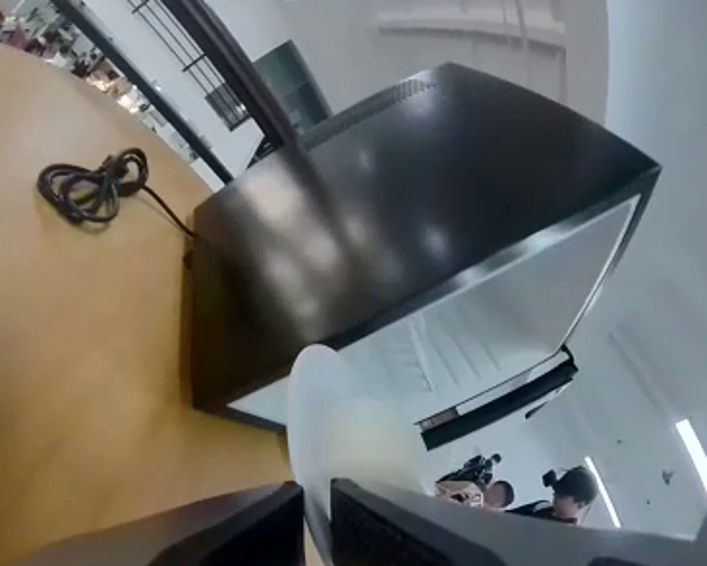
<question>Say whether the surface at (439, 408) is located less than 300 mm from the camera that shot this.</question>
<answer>no</answer>
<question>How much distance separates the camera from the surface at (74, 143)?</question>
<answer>Around 249 mm.</answer>
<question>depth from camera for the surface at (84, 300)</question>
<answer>The depth is 189 mm.</answer>
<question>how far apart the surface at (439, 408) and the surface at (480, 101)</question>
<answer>They're about 456 mm apart.</answer>
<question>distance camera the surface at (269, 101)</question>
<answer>Roughly 655 mm from the viewpoint.</answer>
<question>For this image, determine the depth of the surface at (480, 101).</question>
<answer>Around 301 mm.</answer>
